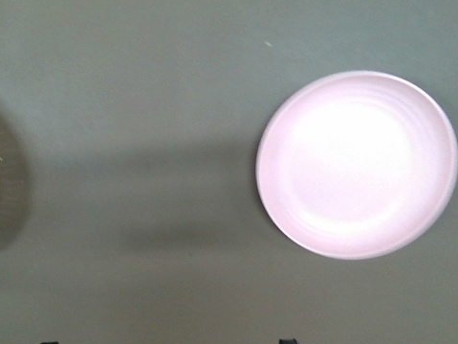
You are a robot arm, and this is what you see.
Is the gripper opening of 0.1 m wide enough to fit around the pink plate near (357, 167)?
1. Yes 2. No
2
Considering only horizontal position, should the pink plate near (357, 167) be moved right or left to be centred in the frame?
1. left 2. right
1
